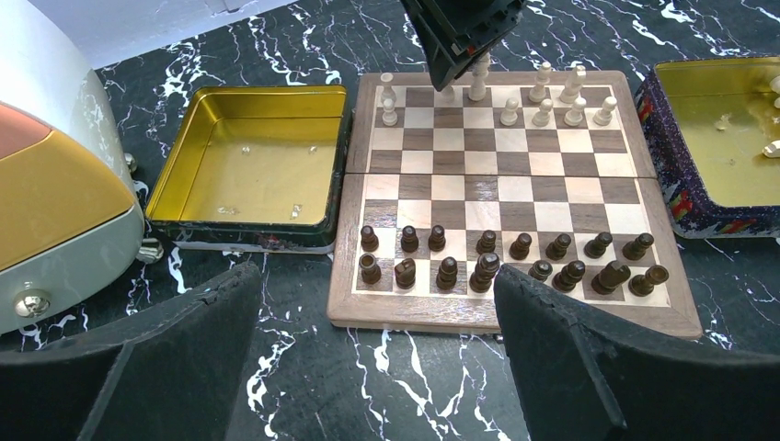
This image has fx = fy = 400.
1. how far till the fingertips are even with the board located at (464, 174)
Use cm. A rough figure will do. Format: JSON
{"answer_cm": 20}
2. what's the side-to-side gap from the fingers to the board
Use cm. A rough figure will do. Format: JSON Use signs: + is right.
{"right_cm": 8}
